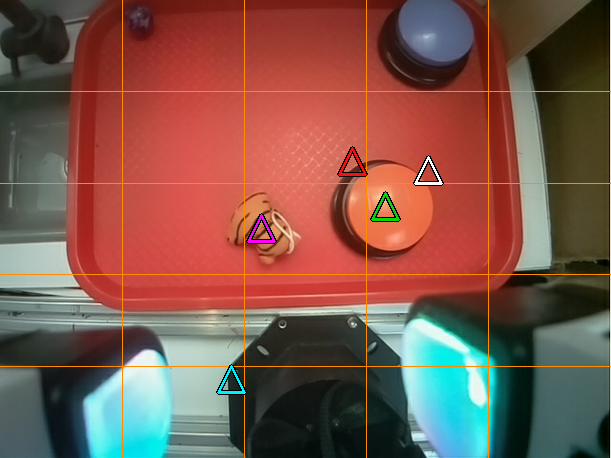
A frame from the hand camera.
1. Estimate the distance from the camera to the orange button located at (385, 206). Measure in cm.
Along the camera's viewing axis, the orange button located at (385, 206) is 25.6 cm out.
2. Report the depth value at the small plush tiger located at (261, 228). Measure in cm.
From where the picture was taken, the small plush tiger located at (261, 228) is about 25.2 cm away.
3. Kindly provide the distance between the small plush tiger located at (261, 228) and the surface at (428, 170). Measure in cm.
The vector from the small plush tiger located at (261, 228) to the surface at (428, 170) has a length of 16.5 cm.
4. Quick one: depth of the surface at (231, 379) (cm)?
Measured from the camera, the surface at (231, 379) is 26.1 cm away.
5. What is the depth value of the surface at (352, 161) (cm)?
The surface at (352, 161) appears at a camera distance of 28.8 cm.
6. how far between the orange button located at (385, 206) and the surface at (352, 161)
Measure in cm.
Measured in 3D, the distance from the orange button located at (385, 206) to the surface at (352, 161) is 5.8 cm.
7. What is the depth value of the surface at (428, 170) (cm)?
The estimated depth of the surface at (428, 170) from the camera is 29.0 cm.
